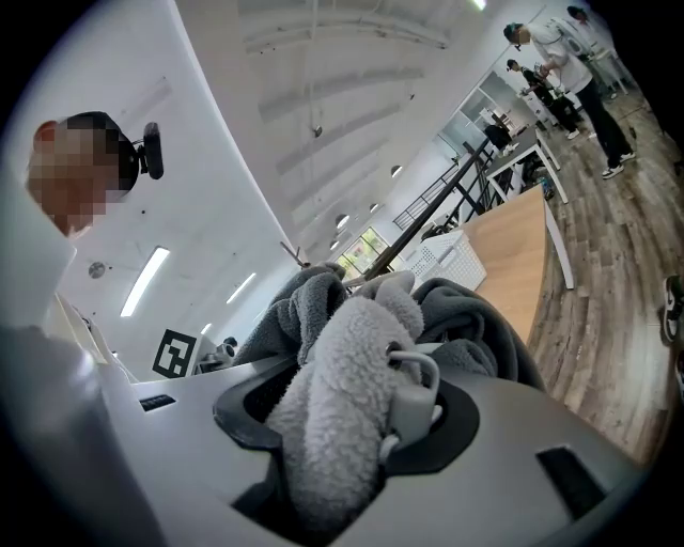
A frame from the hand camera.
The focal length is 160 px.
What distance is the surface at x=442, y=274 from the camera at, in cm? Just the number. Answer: 49.0
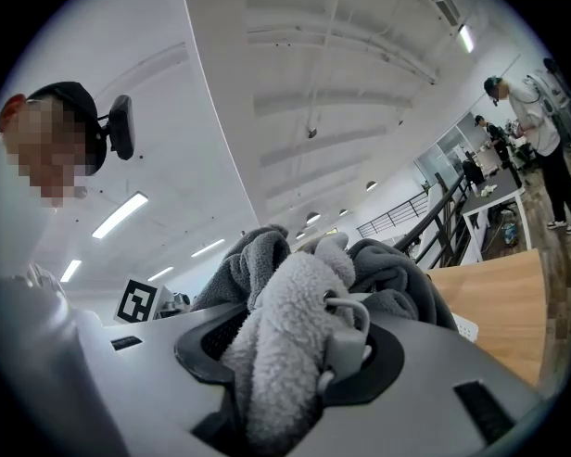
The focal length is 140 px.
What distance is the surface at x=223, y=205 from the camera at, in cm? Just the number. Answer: 380.5
